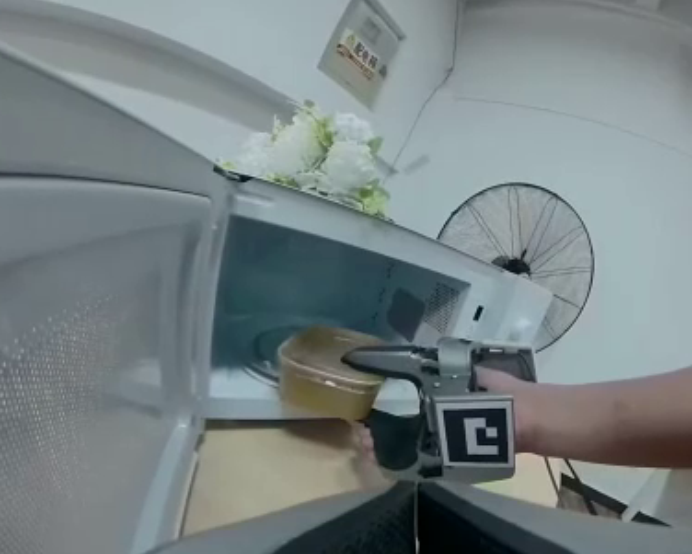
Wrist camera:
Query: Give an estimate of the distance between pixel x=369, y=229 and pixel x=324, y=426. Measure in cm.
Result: Roughly 24.8 centimetres in a straight line.
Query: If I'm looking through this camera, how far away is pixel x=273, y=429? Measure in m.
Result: Somewhere near 0.305 metres.
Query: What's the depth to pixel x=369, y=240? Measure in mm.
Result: I'd estimate 282 millimetres.
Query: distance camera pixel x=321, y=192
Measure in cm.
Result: Pixel x=321, y=192 sits about 28.2 centimetres away.
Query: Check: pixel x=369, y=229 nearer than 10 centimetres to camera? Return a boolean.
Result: False
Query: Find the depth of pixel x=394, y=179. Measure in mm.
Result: Roughly 1994 millimetres from the viewpoint.
